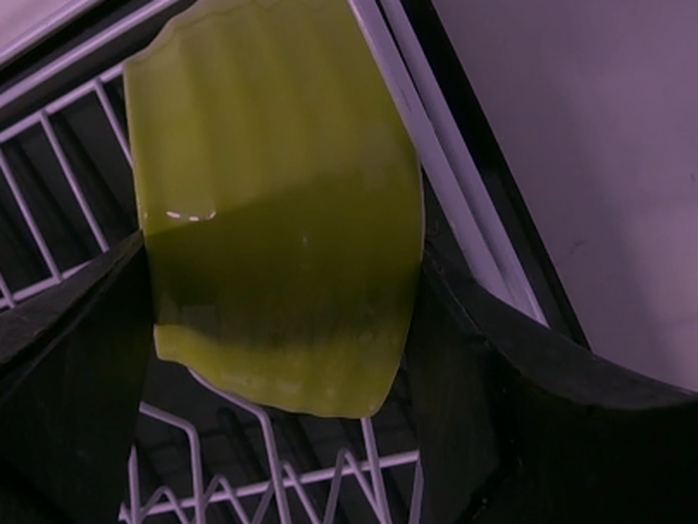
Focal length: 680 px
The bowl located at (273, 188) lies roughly 29 mm from the fingertips.
